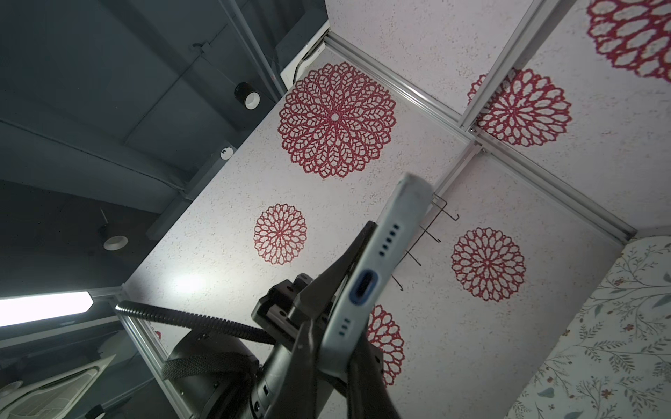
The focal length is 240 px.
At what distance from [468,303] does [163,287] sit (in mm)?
886

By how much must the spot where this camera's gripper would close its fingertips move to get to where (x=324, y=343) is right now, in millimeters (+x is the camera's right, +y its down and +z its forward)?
(-2, -8, -18)

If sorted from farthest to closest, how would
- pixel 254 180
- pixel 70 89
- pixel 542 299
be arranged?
pixel 70 89
pixel 254 180
pixel 542 299

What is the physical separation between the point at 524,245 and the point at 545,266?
0.061 metres

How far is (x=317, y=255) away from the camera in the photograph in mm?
671

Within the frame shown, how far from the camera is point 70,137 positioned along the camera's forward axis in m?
1.758

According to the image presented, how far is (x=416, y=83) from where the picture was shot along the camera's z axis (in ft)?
2.244

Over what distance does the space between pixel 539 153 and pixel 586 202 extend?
15.5cm

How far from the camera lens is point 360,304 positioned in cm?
7.4

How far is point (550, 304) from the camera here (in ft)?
1.810

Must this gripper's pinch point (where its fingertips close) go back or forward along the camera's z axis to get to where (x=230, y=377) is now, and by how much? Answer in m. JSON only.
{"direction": "forward", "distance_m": 0.097}

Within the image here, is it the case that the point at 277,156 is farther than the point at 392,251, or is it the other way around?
the point at 277,156

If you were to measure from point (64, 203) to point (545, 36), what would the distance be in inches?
128.98

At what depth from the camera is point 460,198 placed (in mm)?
636

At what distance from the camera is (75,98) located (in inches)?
76.37

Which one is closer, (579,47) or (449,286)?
(579,47)

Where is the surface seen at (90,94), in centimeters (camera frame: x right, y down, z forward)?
(-207.5, -86.9, 199.4)

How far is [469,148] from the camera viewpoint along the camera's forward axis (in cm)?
63.2

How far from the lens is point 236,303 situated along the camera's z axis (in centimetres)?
68.2

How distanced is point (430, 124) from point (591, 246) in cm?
47.9

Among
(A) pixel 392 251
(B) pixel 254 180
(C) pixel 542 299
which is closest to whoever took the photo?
(A) pixel 392 251

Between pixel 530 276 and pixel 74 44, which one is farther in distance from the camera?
pixel 74 44

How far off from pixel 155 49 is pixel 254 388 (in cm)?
292.3

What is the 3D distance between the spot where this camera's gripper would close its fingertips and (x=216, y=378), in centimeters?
15.7

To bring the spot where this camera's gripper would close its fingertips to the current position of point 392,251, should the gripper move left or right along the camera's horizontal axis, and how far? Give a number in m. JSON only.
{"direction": "right", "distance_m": 0.019}

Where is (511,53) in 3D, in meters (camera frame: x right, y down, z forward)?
(0.319, -0.252, 0.420)

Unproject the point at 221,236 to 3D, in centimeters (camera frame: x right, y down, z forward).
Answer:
(-35.3, 9.8, 73.4)
